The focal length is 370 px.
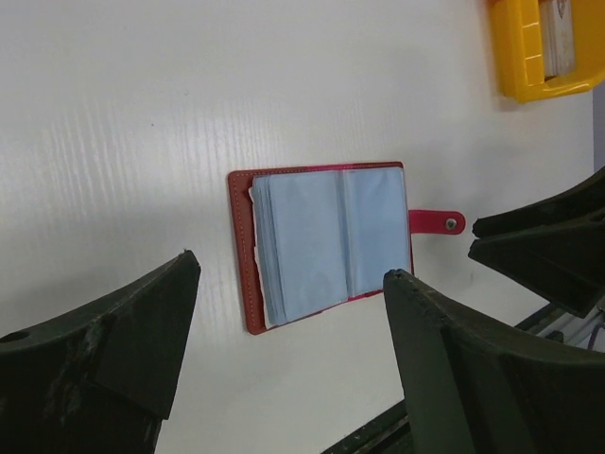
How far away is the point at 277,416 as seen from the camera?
0.823ft

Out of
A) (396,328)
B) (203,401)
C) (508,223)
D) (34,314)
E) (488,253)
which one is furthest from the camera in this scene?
(508,223)

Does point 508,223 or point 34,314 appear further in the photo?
point 508,223

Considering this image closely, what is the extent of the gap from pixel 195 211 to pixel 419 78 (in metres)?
0.238

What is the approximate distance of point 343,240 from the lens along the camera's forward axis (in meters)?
0.266

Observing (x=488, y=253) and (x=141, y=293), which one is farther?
(x=488, y=253)

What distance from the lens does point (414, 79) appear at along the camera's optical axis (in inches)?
12.81

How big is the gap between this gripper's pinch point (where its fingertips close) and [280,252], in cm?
8.4

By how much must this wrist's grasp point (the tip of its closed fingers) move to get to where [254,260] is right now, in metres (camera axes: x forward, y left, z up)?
(0.081, 0.025, 0.001)

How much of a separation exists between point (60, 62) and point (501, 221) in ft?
1.027

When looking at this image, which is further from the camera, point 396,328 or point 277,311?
point 277,311

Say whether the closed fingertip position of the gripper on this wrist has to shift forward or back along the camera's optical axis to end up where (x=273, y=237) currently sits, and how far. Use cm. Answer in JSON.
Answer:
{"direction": "forward", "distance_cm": 8.2}

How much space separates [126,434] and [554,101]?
61.1 cm

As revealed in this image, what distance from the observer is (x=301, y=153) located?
0.255m

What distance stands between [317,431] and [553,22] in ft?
1.677

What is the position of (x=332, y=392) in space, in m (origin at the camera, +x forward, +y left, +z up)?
(0.280, -0.021, -0.122)

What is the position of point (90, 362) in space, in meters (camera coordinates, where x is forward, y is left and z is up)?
(0.078, 0.046, -0.028)

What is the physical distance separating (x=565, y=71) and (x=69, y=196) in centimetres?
55.1

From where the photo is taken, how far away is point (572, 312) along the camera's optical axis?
0.246m

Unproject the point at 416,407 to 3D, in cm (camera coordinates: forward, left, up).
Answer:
(10.9, -3.3, -5.2)

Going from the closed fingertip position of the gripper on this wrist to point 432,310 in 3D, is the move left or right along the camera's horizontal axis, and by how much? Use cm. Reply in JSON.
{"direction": "right", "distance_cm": 4.0}

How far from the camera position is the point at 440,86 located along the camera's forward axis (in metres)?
0.348

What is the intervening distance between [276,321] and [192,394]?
6.5 centimetres

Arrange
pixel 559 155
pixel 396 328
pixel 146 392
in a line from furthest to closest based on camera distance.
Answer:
pixel 559 155, pixel 396 328, pixel 146 392

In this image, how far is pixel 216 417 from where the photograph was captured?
224 mm

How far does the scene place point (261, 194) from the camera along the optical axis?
0.733 feet

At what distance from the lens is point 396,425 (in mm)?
327
